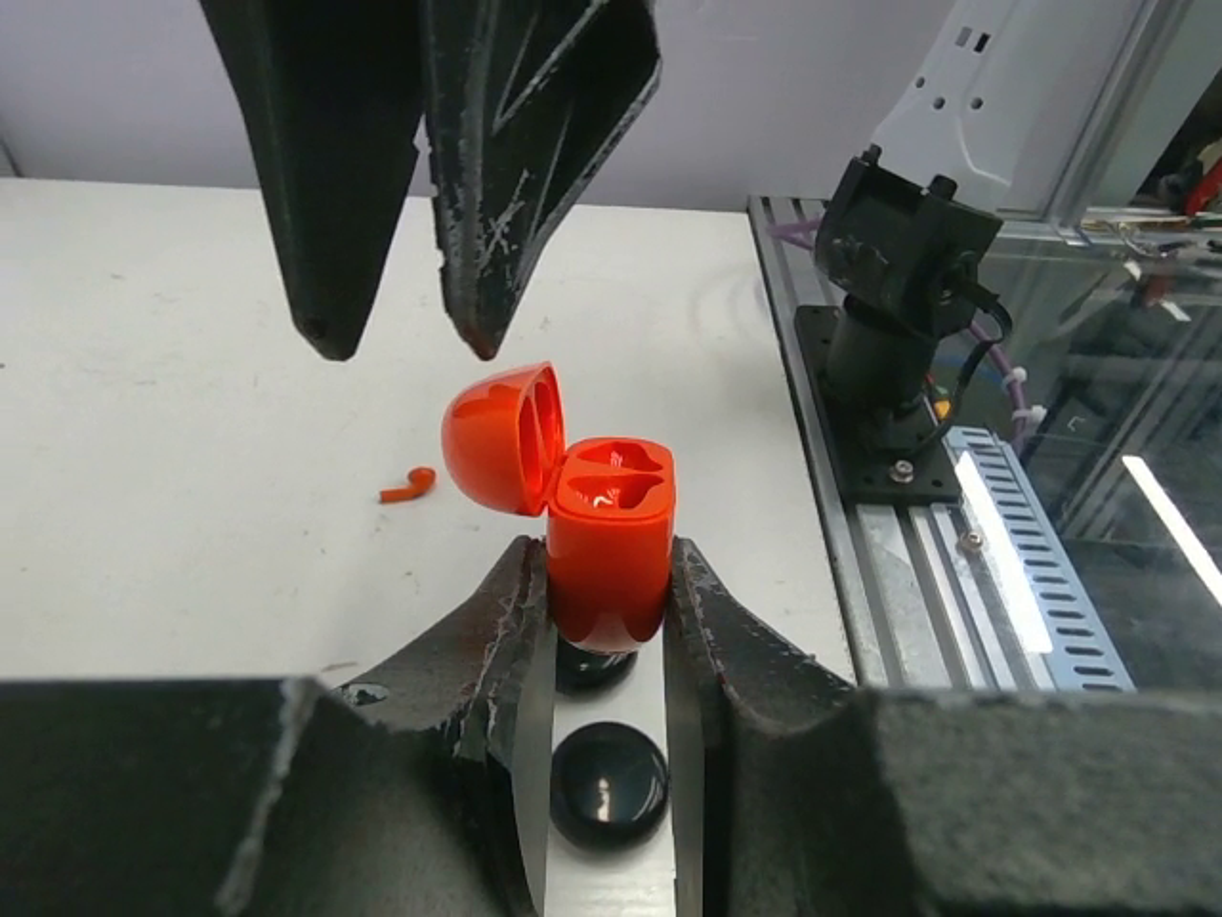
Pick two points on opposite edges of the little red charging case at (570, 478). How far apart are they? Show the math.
True span: about 4.7 cm
Opposite edges: (499, 375), (661, 610)
Span in the image = sqrt((661 - 499)^2 + (610 - 375)^2) = 285 px
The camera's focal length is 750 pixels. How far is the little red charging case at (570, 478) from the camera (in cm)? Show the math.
Distance from the camera = focal length * true span / span in the image = 750 * 4.7 / 285 = 12.4 cm
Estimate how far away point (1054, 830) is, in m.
0.030
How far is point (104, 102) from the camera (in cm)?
67.4
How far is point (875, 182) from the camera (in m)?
0.394
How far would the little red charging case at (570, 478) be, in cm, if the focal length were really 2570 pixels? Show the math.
Distance from the camera = focal length * true span / span in the image = 2570 * 4.7 / 285 = 42.4 cm
